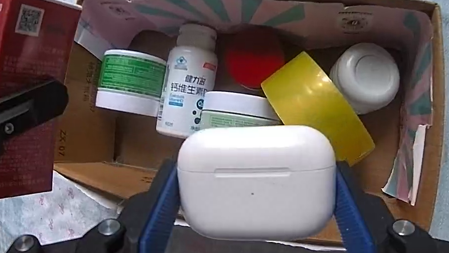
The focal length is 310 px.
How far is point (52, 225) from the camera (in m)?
0.33
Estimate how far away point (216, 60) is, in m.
0.29
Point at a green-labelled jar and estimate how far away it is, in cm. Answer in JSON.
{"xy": [131, 79], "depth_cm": 26.0}
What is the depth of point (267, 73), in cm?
25.7
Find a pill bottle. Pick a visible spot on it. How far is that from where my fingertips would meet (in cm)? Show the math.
Where the fingertips would meet: at (255, 176), depth ~ 12.9 cm
Pill bottle: at (185, 79), depth ~ 26.6 cm
Ahead = object depth - fingertip depth = 26.6 - 12.9 = 13.7 cm
Right of the fingertips ~ -6.1 cm
Down from the fingertips ~ -4.8 cm
Straight-line distance = sqrt(ahead**2 + right**2 + down**2) = sqrt(13.7**2 + (-6.1)**2 + (-4.8)**2) = 15.7 cm
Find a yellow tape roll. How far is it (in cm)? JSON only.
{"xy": [314, 107], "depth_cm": 19.2}
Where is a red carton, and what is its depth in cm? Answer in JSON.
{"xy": [24, 69], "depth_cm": 11.2}
